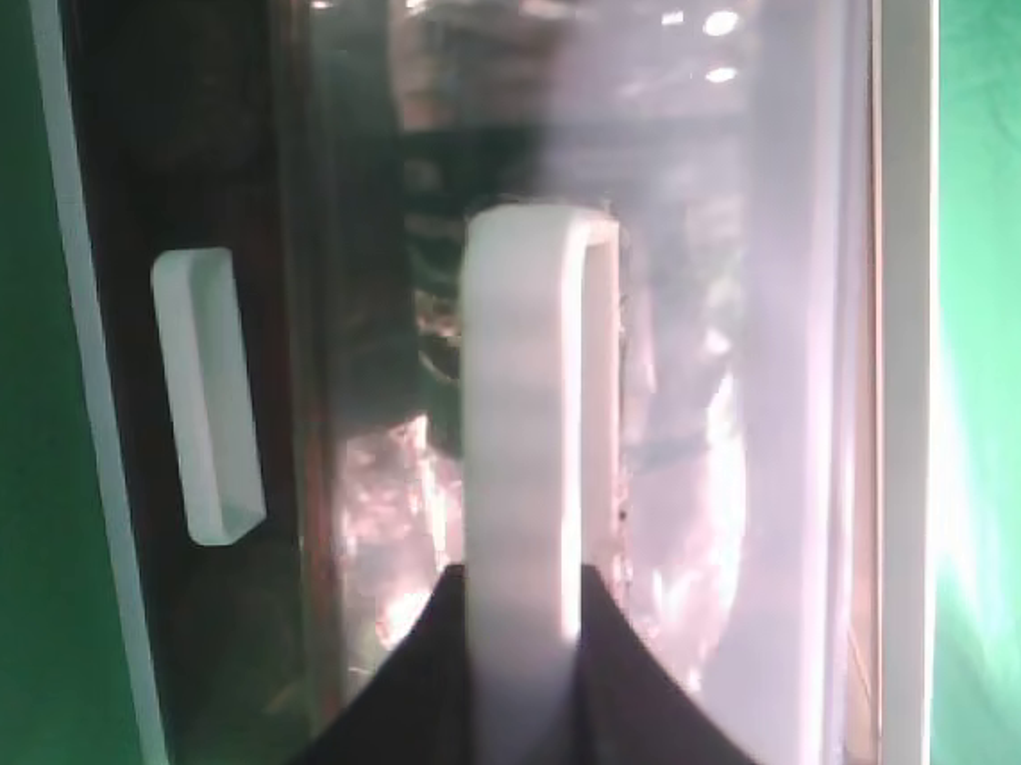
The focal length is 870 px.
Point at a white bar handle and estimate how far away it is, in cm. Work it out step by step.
Position in the image: (194, 286)
Opposite edges: (188, 250), (231, 542)
Apparent span = √((231 - 188)² + (542 - 250)²) = 295 px
Real span ≈ 10.2 cm
Distance = focal length × real span / apparent span = 870 × 10.2 / 295 = 30.1 cm
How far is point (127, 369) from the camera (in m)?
0.325
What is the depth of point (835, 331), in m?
0.279
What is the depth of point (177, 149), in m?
0.309
